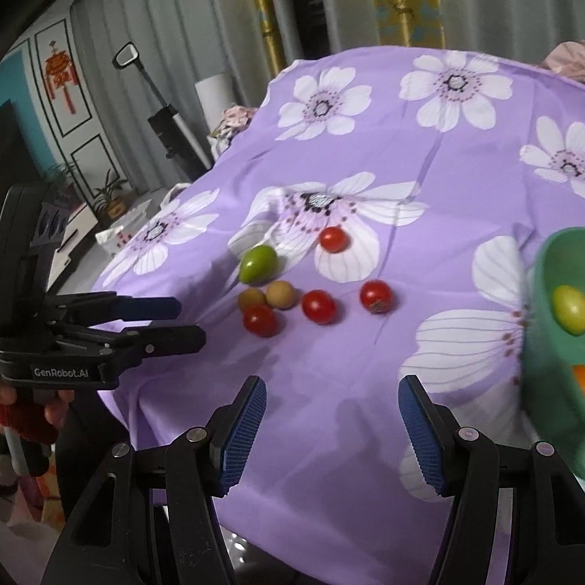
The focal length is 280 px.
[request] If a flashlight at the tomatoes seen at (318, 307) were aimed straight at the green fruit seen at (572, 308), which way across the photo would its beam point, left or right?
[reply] right
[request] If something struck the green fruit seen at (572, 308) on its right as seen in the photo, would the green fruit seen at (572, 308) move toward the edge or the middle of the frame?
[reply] the middle
